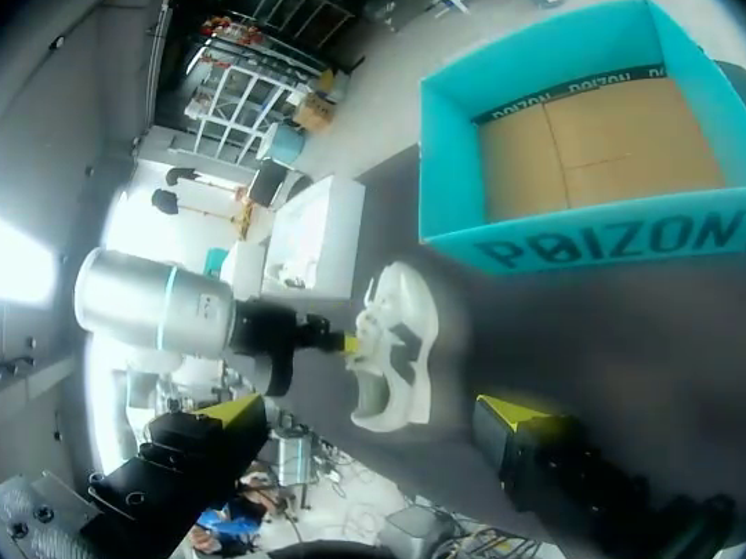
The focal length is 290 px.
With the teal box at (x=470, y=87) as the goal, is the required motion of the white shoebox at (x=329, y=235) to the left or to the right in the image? right
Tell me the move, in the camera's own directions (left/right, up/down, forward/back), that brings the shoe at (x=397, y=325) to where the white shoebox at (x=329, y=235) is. left by 13.5 centimeters / up by 17.9 centimeters / forward by 18.6 centimeters
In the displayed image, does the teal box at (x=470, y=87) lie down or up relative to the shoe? up
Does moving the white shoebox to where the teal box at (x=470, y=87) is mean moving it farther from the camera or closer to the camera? closer
